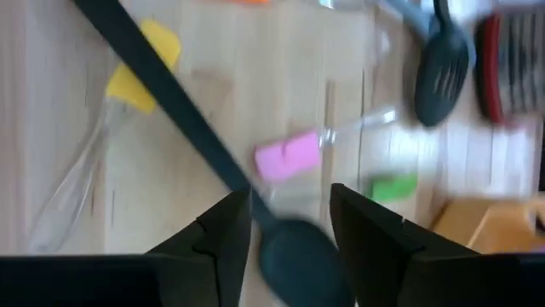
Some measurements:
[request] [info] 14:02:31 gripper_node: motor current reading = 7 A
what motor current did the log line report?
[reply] 7 A
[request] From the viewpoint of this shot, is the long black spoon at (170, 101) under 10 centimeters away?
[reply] nope
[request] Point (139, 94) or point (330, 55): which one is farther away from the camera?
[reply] Point (330, 55) lies farther out.
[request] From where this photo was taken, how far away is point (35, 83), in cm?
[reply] The depth is 17.3 centimeters.
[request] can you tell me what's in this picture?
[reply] it's a blurry view past a black gripper of a pale wooden surface with spoons, clear plastic utensils and some small colourful pieces scattered on it.
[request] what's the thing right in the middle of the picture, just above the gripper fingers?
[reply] it's a small pink block-like piece.
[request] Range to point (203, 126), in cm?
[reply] About 21.5 centimeters.
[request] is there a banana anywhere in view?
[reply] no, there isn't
